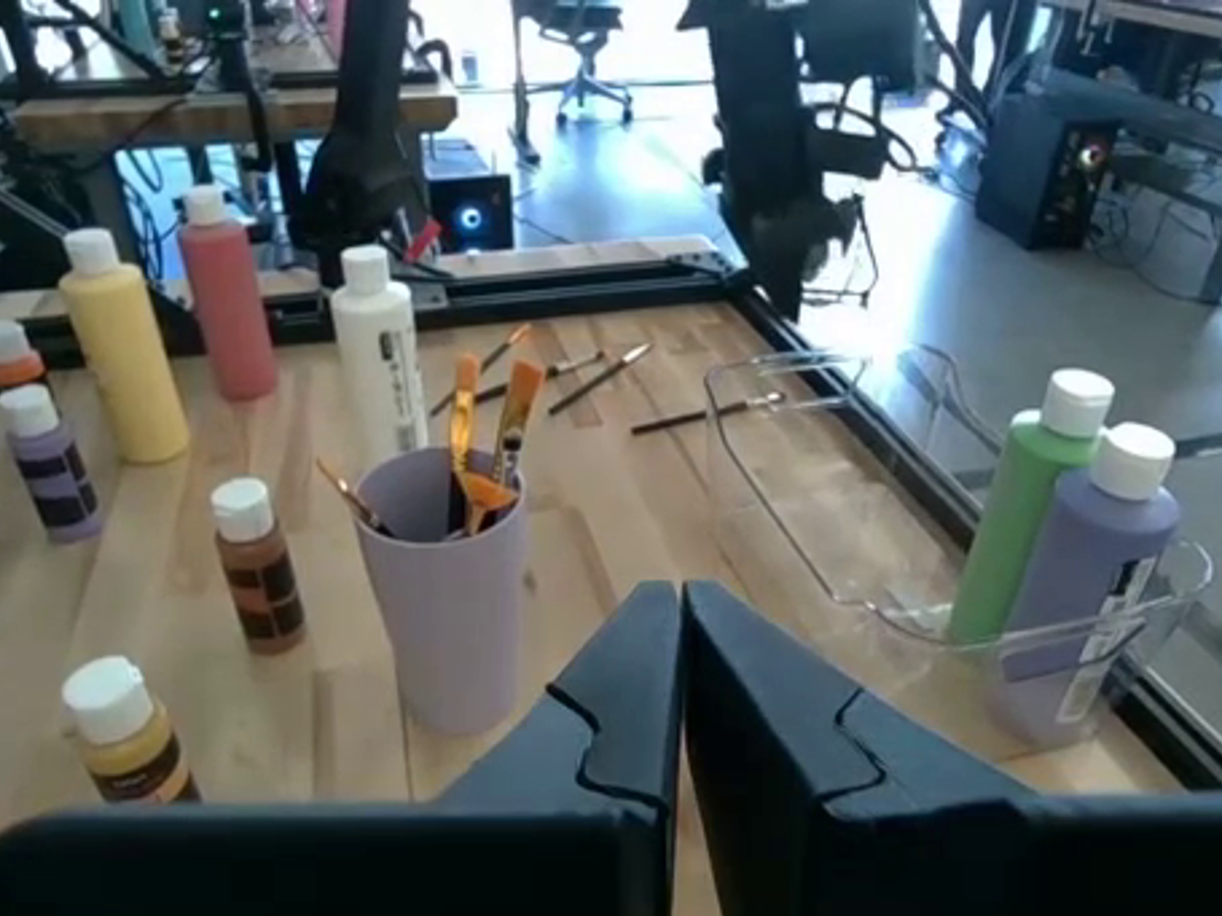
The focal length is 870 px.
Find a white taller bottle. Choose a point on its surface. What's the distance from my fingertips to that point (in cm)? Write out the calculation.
Where the fingertips would meet: at (695, 629), depth: about 10.9 cm
White taller bottle: at (369, 304), depth: about 52.7 cm
Ahead = object depth - fingertip depth = 52.7 - 10.9 = 41.8 cm
Right of the fingertips: about -15.7 cm
Down from the fingertips: about -12.5 cm
Total distance = sqrt(ahead^2 + right^2 + down^2) = sqrt(41.8^2 + (-15.7)^2 + (-12.5)^2) = 46.4 cm
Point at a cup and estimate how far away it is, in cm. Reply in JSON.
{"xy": [447, 581], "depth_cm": 37.8}
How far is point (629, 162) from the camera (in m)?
3.975
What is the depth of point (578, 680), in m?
0.076
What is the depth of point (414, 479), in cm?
41.2
